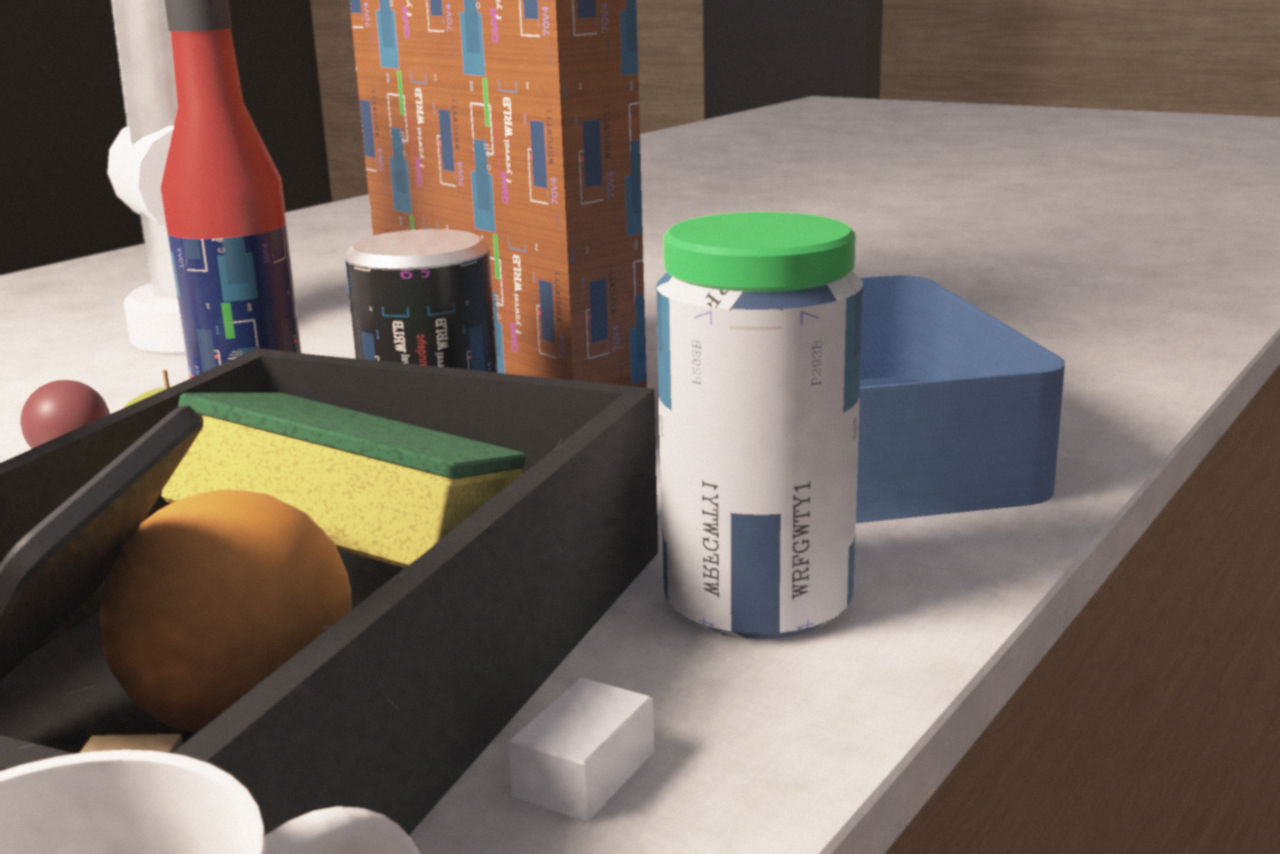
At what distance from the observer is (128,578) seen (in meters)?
0.410

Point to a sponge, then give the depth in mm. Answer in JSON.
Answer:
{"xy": [343, 469], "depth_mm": 465}

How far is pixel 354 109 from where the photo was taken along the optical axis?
188.80 inches

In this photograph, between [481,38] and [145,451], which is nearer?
[145,451]

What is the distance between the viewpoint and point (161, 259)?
87.8 centimetres

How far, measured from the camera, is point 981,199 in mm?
1320

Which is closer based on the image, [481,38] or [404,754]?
[404,754]

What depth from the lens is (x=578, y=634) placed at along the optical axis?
50.1cm

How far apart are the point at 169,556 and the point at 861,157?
1304mm

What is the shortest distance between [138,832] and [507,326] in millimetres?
462

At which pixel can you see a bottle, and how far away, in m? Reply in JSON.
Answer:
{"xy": [222, 203], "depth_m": 0.660}

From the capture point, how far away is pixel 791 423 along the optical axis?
46.9 cm

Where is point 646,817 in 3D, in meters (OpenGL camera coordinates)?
(0.002, -0.119, -0.404)

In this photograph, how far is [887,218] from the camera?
1.245m

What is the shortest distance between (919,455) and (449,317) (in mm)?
219

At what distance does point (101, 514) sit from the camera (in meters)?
0.340

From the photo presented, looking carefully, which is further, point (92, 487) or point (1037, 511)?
point (1037, 511)

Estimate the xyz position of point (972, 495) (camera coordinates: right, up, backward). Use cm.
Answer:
(15.2, -3.1, -60.7)

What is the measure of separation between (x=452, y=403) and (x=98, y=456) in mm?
145
